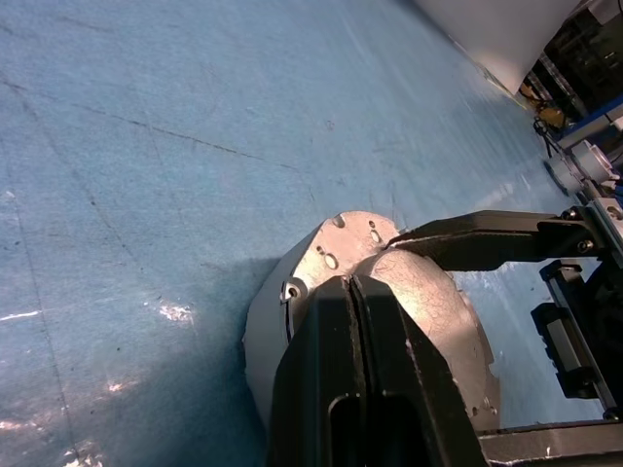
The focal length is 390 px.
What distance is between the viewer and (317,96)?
241 millimetres

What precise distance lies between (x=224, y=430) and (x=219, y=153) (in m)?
0.107

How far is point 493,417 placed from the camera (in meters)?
0.115

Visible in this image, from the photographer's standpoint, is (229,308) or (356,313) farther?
(229,308)

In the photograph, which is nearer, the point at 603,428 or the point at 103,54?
the point at 603,428

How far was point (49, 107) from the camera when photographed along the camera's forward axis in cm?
12.3

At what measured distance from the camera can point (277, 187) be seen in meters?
0.179

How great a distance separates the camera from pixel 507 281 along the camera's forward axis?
1.005 ft

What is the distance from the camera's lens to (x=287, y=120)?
206 millimetres

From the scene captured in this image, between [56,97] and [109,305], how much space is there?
0.073 meters

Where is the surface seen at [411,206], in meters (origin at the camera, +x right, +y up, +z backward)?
(0.067, 0.020, -0.260)

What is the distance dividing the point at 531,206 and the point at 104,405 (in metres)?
0.528

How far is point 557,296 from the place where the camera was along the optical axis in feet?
0.511

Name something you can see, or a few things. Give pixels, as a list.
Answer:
- motor housing (260, 337)

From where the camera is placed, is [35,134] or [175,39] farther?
[175,39]

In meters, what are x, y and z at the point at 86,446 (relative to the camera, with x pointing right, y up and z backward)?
(-0.054, -0.051, -0.092)

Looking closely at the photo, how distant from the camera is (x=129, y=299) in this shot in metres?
0.114
